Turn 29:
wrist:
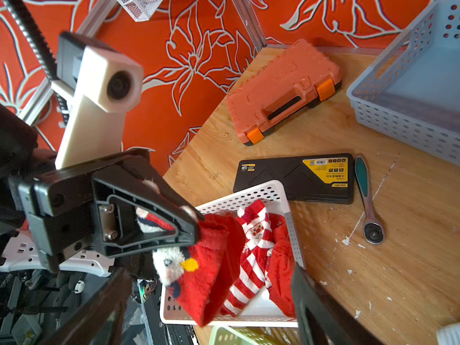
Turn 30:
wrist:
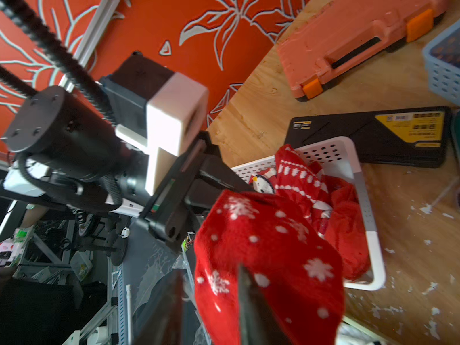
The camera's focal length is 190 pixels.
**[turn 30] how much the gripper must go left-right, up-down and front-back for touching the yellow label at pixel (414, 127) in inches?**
Move 12.7 inches right, 0.2 inches up and 9.6 inches forward.

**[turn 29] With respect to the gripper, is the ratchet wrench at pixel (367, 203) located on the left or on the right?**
Right, as far as I can tell.

